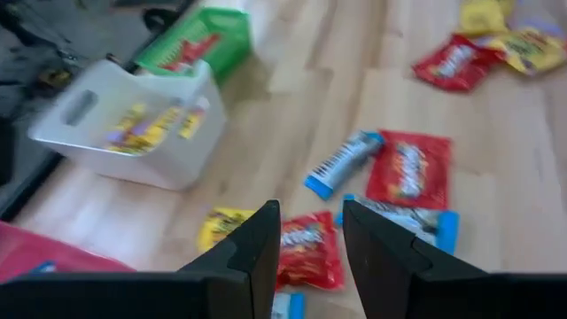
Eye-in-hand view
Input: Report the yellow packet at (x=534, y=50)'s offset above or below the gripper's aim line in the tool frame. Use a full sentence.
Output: The gripper's vertical error to the yellow packet at (x=534, y=50), expressed in its own frame, is 2.5in up.
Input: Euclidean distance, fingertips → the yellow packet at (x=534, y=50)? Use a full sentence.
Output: Right now, the yellow packet at (x=534, y=50) is 13.8in from the gripper tips.
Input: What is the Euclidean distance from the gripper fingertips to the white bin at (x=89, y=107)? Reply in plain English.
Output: Straight-line range from the fingertips to the white bin at (x=89, y=107): 15.8in.
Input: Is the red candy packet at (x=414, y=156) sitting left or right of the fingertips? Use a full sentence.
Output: Aligning the TCP with the red candy packet at (x=414, y=156) requires a shift to the right.
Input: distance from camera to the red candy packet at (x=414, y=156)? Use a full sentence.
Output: Along the camera's viewing axis, the red candy packet at (x=414, y=156) is 10.9in out.
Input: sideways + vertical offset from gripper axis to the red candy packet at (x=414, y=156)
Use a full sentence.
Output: Aligning the claw with the red candy packet at (x=414, y=156) in the tool frame takes 4.5in to the right and 1.3in down.
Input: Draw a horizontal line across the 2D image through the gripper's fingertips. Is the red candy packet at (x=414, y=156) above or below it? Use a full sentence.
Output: The red candy packet at (x=414, y=156) appears above the gripper's fingertips in the 2D image.
